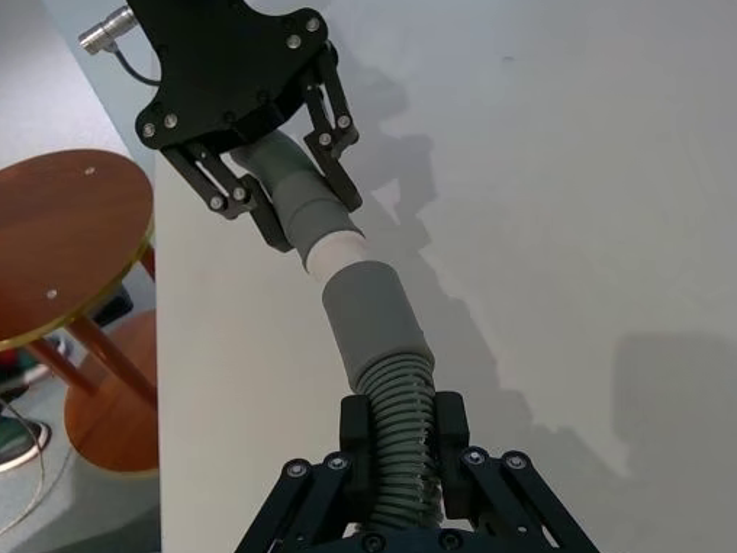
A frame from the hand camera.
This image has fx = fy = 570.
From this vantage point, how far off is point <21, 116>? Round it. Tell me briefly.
Approximately 87 in.
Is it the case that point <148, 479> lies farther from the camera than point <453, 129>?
yep
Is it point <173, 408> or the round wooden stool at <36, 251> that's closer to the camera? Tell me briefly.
Point <173, 408>, by the look of it.
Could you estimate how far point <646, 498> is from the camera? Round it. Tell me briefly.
Depth: 9 in.
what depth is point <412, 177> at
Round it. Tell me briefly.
14 in.
